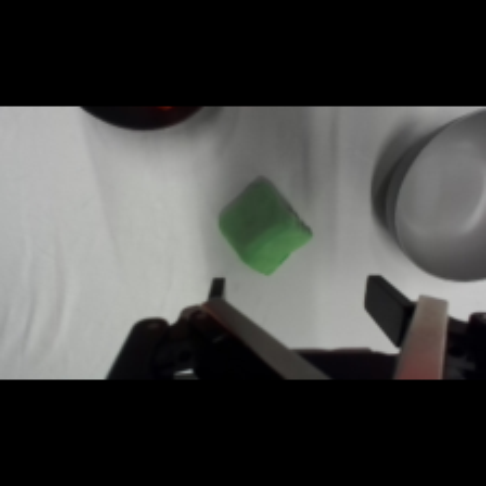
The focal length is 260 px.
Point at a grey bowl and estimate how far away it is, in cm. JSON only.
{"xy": [439, 196], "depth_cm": 31.5}
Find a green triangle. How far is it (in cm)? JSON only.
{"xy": [263, 226], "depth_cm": 29.2}
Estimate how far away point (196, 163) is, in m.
0.308
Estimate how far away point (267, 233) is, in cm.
29.0
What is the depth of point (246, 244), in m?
0.298
